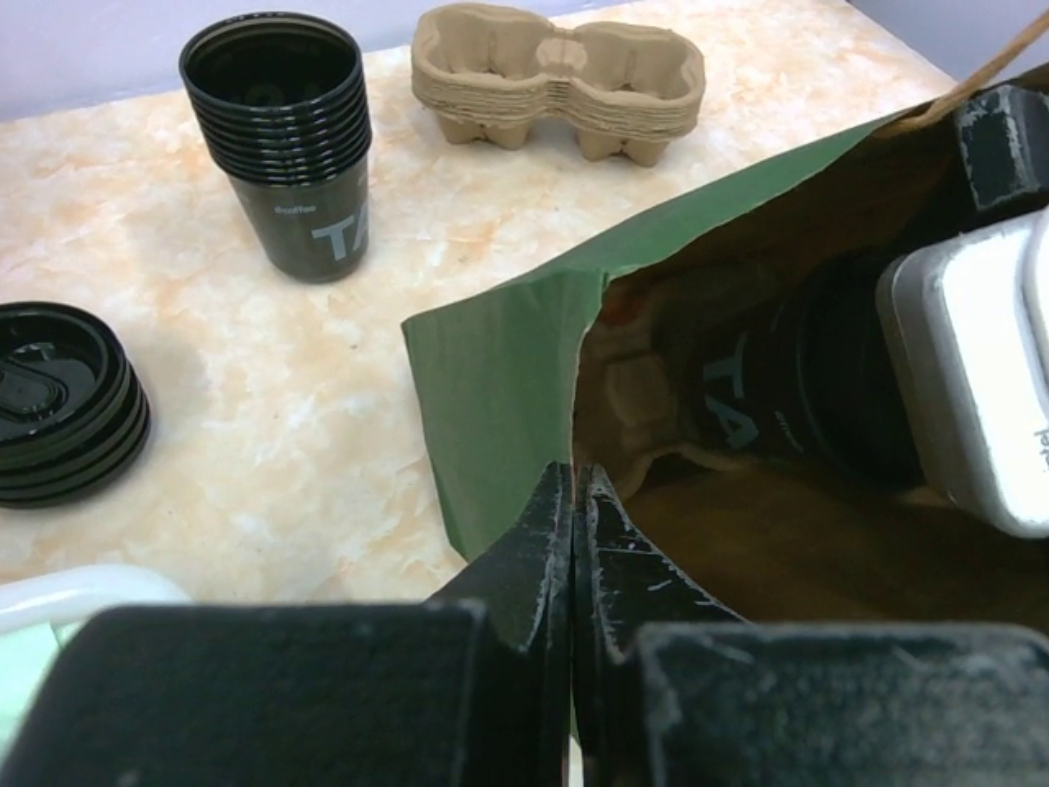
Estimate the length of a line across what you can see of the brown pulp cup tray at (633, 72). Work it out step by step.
Actual size ≈ 20.5 cm
Opposite edges: (412, 67), (700, 101)
Apparent size = √((700 − 412)² + (101 − 67)²) = 290 px
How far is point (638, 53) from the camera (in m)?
0.553
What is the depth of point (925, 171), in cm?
19.4
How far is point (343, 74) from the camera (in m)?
0.393
